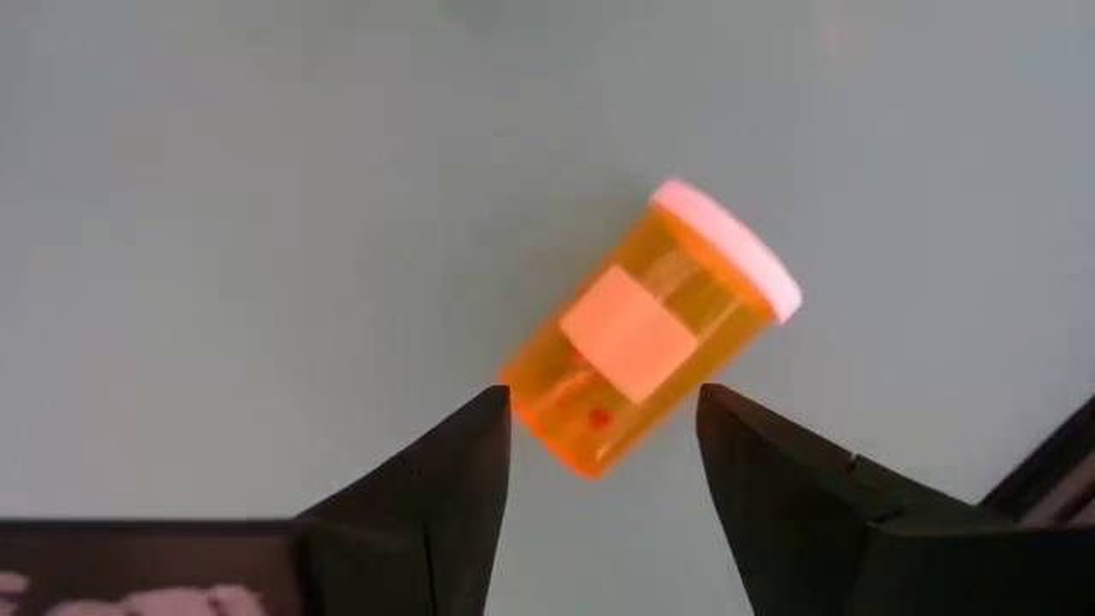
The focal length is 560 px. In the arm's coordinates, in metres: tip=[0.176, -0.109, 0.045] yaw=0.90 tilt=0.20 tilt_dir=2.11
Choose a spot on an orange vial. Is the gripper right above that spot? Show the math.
Orange vial: pixel (659, 325)
Spot straight below the gripper: (589, 380)
Offset right in the image ≈ 0.016 m
Offset up in the image ≈ 0.012 m
Image right, in the arm's axes = (cos(yaw), sin(yaw)) = (cos(0.90), sin(0.90)) = (0.622, 0.783)
Image up, in the arm's axes = (-sin(yaw), cos(yaw)) = (-0.783, 0.622)
Move = offset right × image right + offset up × image up = 0.016 × (0.622, 0.783) + 0.012 × (-0.783, 0.622) = (0.001, 0.020) m
Target = tip + move = (0.176, -0.109) + (0.001, 0.020) = (0.177, -0.089) m
Distance to move = √(0.001² + 0.020²) = 0.02002 m
Lined up (within 0.02 m)? 0.02002 ≥ 0.02, so no
